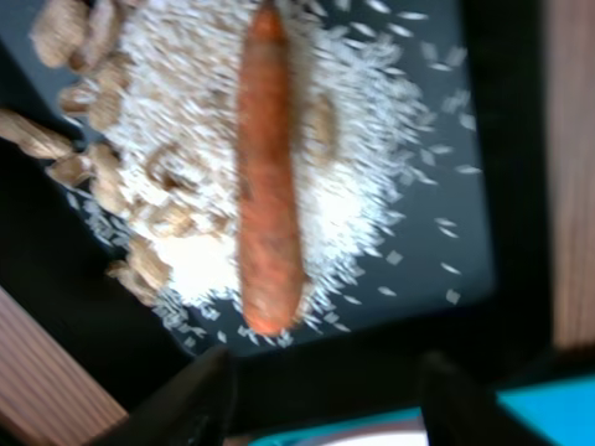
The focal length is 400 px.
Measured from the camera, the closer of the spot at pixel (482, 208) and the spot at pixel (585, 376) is the spot at pixel (482, 208).
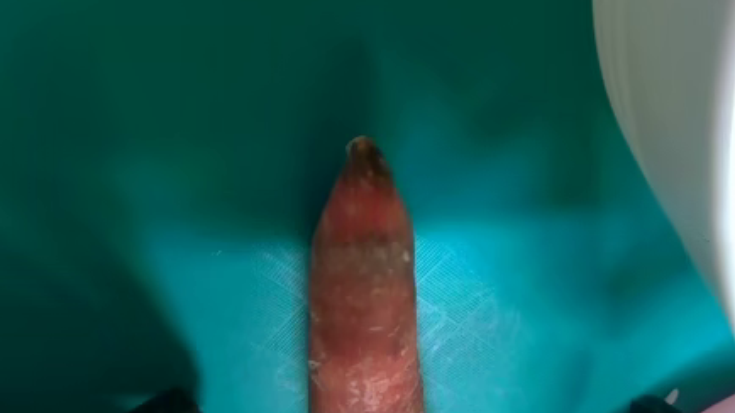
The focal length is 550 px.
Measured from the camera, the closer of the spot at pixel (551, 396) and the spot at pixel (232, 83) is the spot at pixel (232, 83).
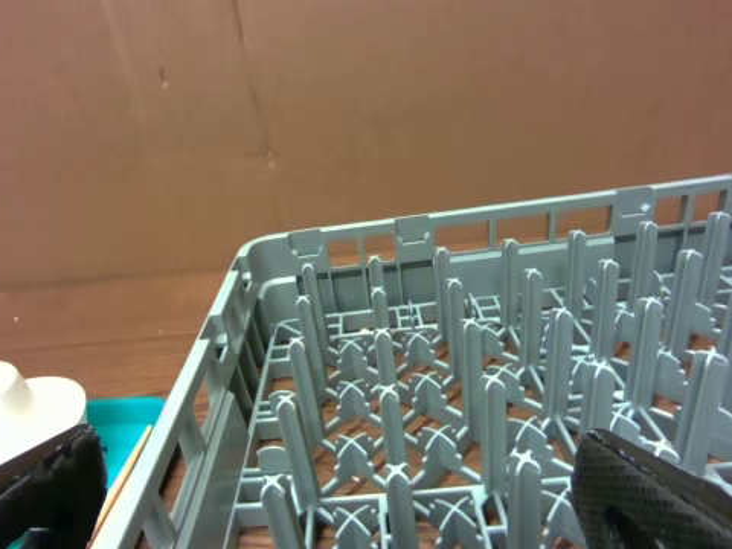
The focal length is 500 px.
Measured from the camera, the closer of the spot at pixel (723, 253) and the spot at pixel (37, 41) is the spot at pixel (723, 253).
